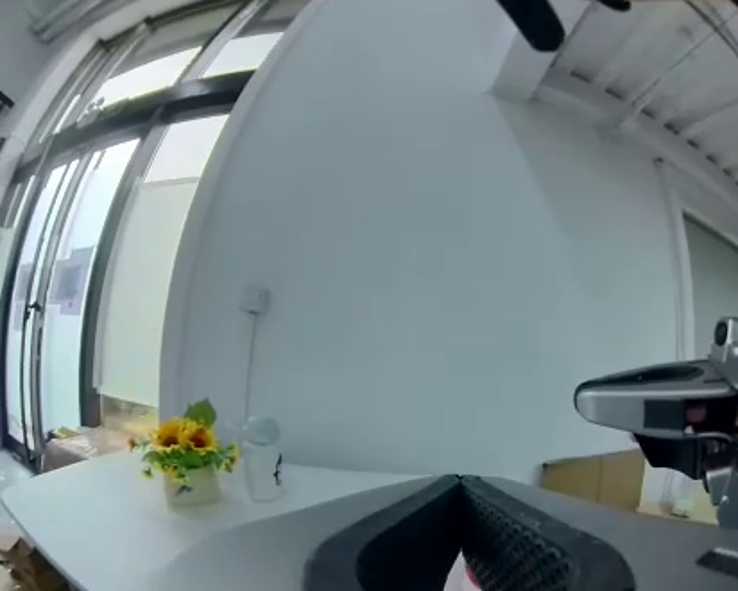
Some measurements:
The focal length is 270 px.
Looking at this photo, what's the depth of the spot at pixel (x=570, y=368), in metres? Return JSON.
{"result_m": 0.794}
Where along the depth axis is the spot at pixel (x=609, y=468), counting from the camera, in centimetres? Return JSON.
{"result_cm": 66.3}
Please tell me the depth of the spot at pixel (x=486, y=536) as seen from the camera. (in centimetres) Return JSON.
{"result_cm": 6.3}
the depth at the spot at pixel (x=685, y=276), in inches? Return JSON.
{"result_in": 31.3}
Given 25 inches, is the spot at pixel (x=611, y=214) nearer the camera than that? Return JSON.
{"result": false}
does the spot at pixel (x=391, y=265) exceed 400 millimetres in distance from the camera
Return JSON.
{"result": true}
